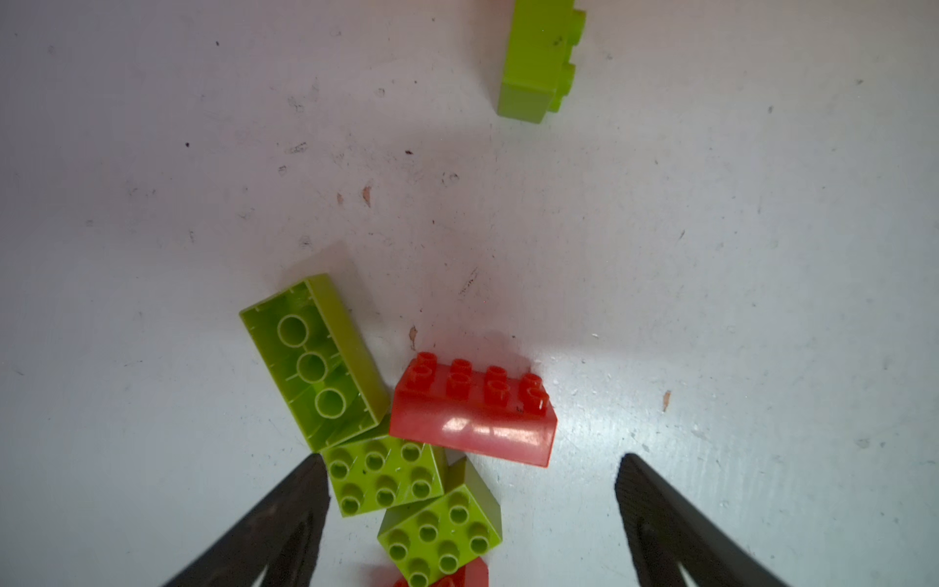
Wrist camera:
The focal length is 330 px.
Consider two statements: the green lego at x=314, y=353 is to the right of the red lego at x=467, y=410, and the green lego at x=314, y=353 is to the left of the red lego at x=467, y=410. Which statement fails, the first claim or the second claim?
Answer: The first claim
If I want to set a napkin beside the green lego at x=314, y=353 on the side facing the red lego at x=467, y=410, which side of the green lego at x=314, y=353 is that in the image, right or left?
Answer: Right
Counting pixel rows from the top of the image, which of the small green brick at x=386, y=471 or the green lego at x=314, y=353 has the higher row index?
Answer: The small green brick
